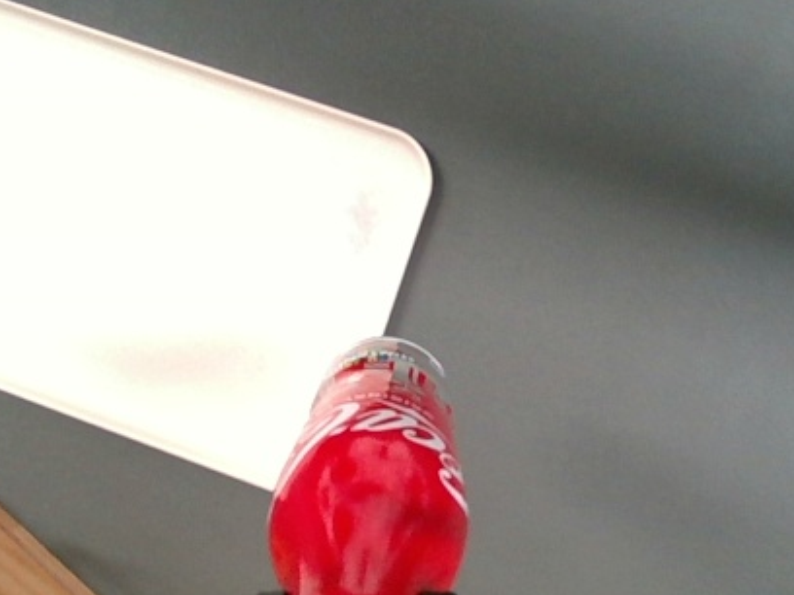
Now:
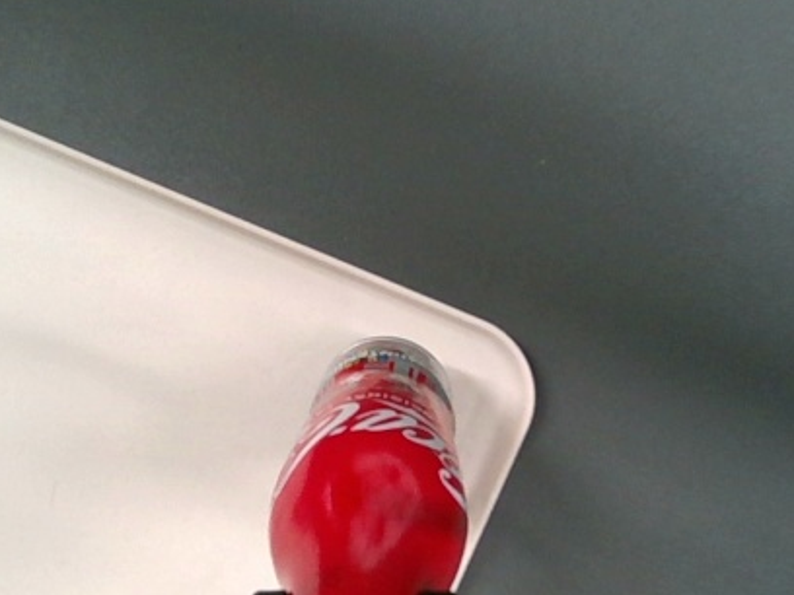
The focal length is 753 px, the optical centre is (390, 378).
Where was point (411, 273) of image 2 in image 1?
[348, 106]
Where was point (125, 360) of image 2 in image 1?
[168, 181]
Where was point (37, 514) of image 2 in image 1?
[120, 288]
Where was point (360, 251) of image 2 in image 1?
[314, 95]
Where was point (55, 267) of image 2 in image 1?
[118, 122]
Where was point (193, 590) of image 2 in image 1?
[223, 330]
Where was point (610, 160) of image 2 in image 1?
[473, 19]
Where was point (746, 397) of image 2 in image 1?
[572, 173]
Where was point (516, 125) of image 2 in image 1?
[410, 0]
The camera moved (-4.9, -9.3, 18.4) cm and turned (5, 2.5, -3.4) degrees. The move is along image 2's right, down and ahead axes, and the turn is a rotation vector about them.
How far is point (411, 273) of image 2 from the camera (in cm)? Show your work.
In image 1: (348, 106)
Lens distortion: small
Corrected for the turn = (348, 106) rotated by (-5, -2.5, 3.4) degrees = (330, 175)
Shift in y = 175 - 273 = -98 px
Pixels from centre = 175 - 378 = -203 px
Depth = (focal length · move down - pixels from centre · move ahead) / shift = (753 · (-9.3) - (-203) · 18.4) / (-98) = (-7002.9 - (-3735.2)) / (-98) = -3267.7 / (-98) = 33.3 cm
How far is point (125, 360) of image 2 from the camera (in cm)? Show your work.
In image 1: (168, 181)
Lens distortion: small
Corrected for the turn = (168, 181) rotated by (-5, -2.5, 3.4) degrees = (147, 234)
Shift in y = 234 - 360 = -126 px
Pixels from centre = 234 - 378 = -144 px
Depth = (focal length · move down - pixels from centre · move ahead) / shift = (753 · (-9.3) - (-144) · 18.4) / (-126) = (-7002.9 - (-2649.6)) / (-126) = -4353.3 / (-126) = 34.6 cm
